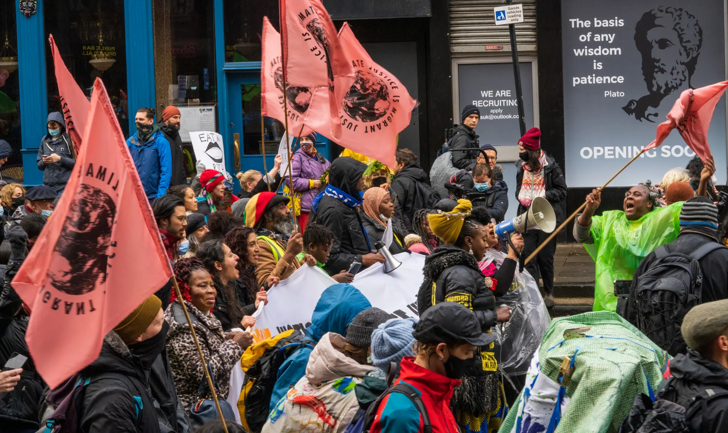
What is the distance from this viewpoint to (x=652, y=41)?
1284 centimetres

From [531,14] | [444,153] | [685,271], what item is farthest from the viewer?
[531,14]

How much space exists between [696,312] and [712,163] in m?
3.52

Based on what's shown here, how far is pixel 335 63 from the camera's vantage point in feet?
23.0

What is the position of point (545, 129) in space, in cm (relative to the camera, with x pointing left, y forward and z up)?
(-283, 1287, 136)

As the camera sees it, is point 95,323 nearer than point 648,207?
Yes

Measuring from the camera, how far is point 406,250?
795cm

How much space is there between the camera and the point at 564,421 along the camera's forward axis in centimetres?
340

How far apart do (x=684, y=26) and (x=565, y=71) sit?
194 centimetres

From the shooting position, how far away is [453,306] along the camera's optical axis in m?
3.41

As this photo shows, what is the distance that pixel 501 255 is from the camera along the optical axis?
266 inches

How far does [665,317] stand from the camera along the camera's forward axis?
16.0 ft

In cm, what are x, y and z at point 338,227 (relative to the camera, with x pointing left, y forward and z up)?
(22, 708, -9)

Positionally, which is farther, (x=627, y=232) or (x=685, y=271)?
(x=627, y=232)

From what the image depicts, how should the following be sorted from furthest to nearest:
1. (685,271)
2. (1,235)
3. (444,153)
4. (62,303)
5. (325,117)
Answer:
(444,153), (325,117), (1,235), (685,271), (62,303)

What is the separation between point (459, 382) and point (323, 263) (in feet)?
10.6

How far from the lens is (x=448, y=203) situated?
17.3ft

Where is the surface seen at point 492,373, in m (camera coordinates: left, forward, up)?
(-0.79, 5.09, -0.96)

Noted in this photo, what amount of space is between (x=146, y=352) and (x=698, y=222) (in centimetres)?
356

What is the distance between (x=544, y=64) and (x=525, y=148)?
415 cm

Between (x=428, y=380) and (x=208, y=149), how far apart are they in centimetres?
839

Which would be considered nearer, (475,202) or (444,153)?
(475,202)

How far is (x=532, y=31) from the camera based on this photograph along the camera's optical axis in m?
12.9
